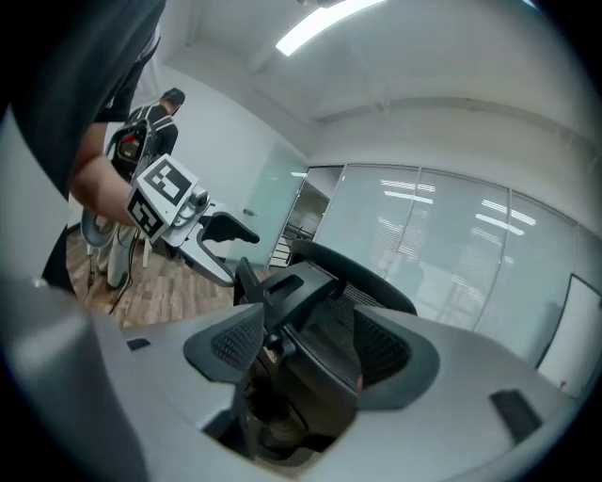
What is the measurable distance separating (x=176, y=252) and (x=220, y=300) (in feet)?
5.240

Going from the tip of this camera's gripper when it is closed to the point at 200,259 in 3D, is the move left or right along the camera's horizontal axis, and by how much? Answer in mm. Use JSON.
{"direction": "left", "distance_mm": 113}

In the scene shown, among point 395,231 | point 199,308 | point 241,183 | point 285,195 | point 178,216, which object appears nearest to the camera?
point 178,216

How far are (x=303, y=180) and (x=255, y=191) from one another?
0.985 metres

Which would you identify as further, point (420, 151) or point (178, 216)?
point (420, 151)

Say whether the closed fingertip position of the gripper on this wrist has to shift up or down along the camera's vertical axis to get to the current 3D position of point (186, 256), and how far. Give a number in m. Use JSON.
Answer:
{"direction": "up", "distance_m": 0.033}

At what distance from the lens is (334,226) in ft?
6.385

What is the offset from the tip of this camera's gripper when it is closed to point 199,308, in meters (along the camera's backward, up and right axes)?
(-1.015, -0.612, -0.981)

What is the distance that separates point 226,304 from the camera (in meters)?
1.367

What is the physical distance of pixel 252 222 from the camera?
7.705 ft

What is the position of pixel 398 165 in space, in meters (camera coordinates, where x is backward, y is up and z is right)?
(-1.456, 0.929, 1.200)

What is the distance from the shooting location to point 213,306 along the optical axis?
124.5 centimetres

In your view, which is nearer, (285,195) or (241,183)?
(241,183)

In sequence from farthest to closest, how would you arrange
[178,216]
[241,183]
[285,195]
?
1. [285,195]
2. [241,183]
3. [178,216]

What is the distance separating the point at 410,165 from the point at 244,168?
2305mm

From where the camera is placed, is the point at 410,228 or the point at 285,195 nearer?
the point at 410,228

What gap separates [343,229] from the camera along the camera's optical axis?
183.8cm

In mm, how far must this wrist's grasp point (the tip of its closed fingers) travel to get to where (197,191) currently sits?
180

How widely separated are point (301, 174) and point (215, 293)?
2.413 m

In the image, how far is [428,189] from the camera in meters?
1.189

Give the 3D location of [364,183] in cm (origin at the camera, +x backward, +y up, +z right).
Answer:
(-176.0, 76.5, 84.3)

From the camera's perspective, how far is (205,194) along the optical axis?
0.544 ft

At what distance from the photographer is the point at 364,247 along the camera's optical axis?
1594 mm

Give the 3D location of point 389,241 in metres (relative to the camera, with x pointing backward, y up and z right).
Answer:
(-1.407, -0.020, 0.957)

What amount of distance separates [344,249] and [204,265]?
175.0 centimetres

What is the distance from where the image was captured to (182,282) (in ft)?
4.265

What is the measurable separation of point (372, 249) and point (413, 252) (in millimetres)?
449
